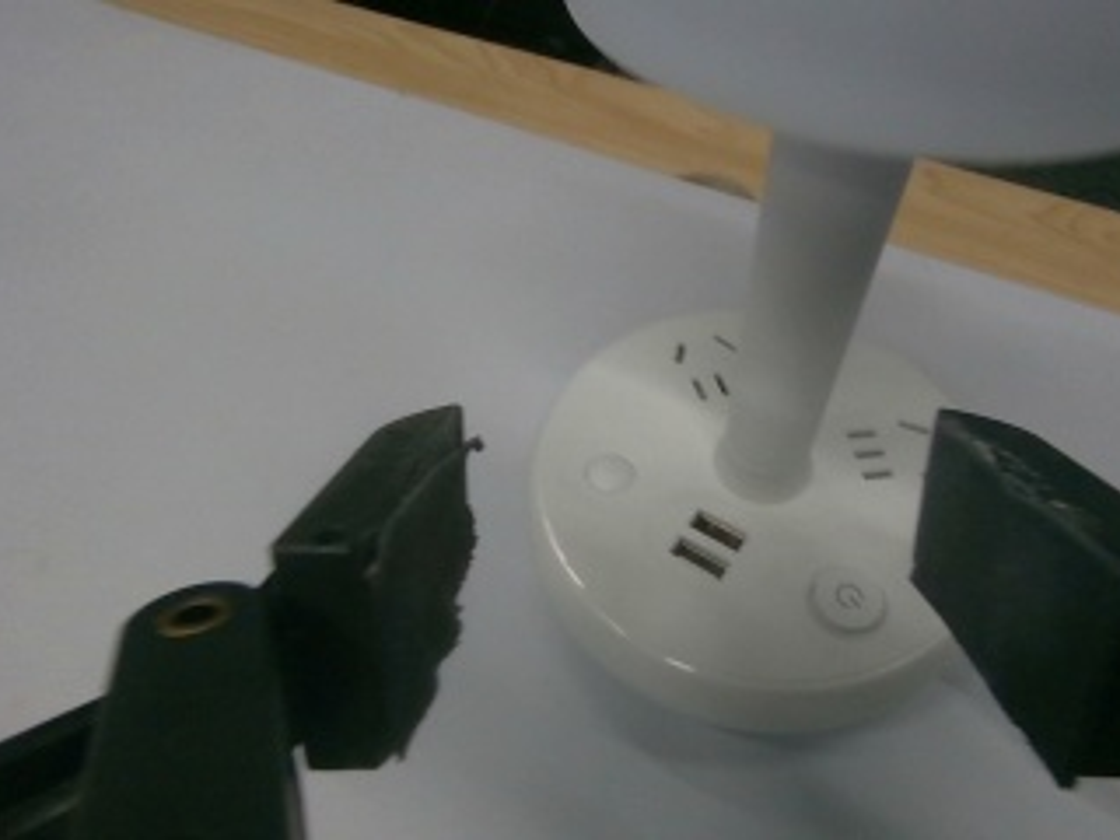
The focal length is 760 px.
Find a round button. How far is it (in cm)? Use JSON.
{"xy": [848, 603], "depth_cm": 16.6}
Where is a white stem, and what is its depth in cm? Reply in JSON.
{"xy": [834, 190], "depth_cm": 12.0}
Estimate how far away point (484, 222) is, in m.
0.301
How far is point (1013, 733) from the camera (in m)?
0.180
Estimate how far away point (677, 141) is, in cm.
37.6
